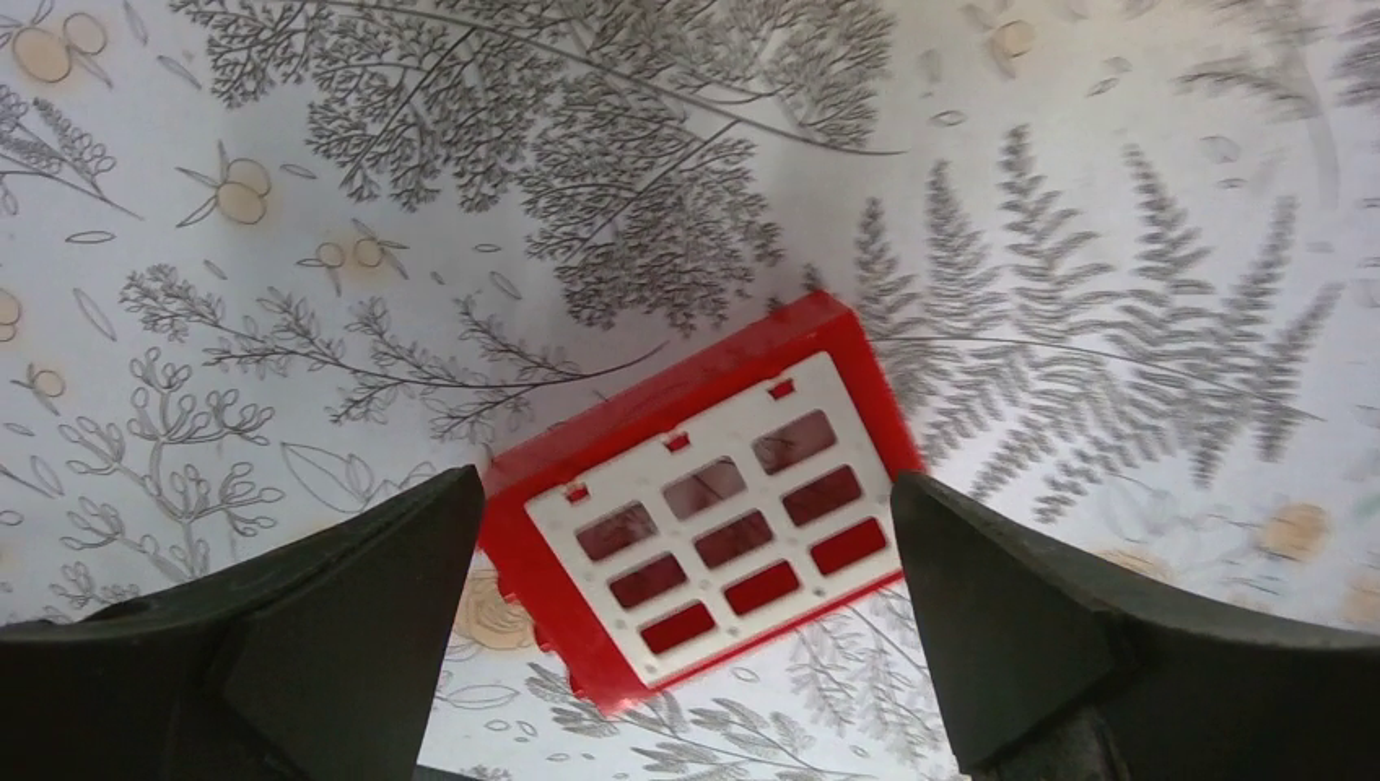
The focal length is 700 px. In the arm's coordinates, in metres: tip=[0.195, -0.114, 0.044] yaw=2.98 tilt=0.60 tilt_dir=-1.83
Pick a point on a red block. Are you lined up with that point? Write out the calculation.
Red block: pixel (687, 521)
Where the gripper would land if lowered straight down: (682, 483)
Error right in the image ≈ 0.000 m
Error up in the image ≈ -0.009 m
Image right, in the arm's axes = (cos(yaw), sin(yaw)) = (cos(2.98), sin(2.98)) = (-0.987, 0.161)
Image up, in the arm's axes = (-sin(yaw), cos(yaw)) = (-0.161, -0.987)
Move = error right * image right + error up * image up = 0.000 * (-0.987, 0.161) + (-0.009) * (-0.161, -0.987) = (0.001, 0.009) m
Target = tip + move = (0.195, -0.114) + (0.001, 0.009) = (0.196, -0.105) m
Length of the move = sqrt(0.001^2 + 0.009^2) = 0.009 m
Lined up (within 0.02 m)? 0.009 < 0.02, so yes
